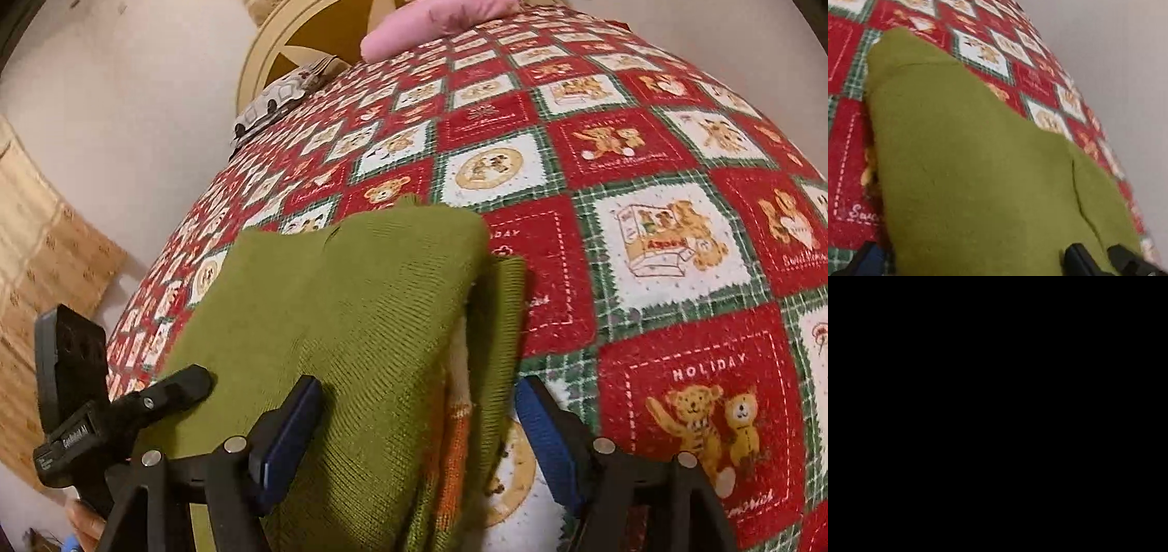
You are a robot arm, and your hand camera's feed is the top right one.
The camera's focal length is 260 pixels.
[INFO] the small olive-green knit garment @ (970, 184) / the spot at pixel (866, 31) distance: 7.2 inches
[INFO] nearer of the spot at pixel (1134, 5) and the spot at pixel (1054, 99): the spot at pixel (1054, 99)
[INFO] the small olive-green knit garment @ (970, 184) or the spot at pixel (866, 31) nearer camera: the small olive-green knit garment @ (970, 184)
